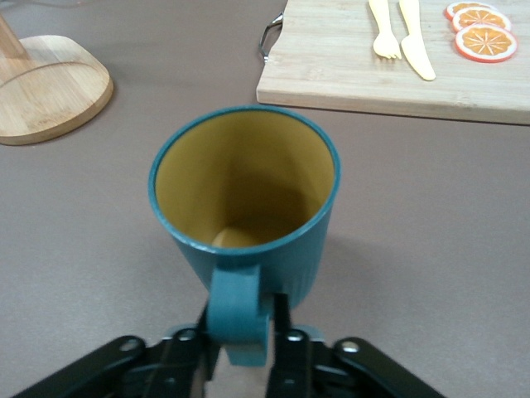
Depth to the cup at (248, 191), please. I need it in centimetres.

I'd say 19.9 cm.

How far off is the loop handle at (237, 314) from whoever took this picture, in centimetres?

I'd say 11.2 cm.

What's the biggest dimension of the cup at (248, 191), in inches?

My estimate is 4.4 in.

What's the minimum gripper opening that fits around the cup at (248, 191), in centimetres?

Looks like 6.6 cm.

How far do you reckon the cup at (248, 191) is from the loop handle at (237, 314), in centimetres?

Estimated: 9.8 cm.

